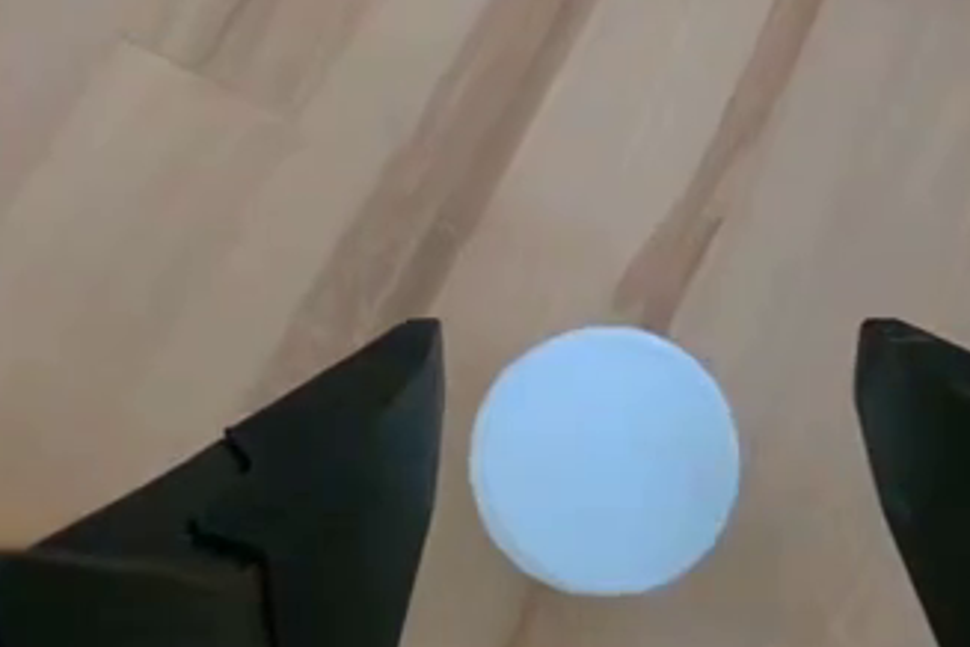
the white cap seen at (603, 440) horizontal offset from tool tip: Left by 0.004 m
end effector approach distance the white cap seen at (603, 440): 0.013 m
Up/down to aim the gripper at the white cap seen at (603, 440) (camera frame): Down
